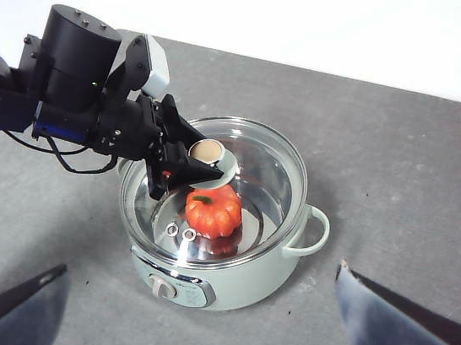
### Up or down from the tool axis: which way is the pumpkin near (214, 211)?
It's down.

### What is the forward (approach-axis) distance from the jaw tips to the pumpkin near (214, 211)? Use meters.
Around 0.347 meters to go.

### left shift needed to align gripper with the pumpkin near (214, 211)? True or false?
False.

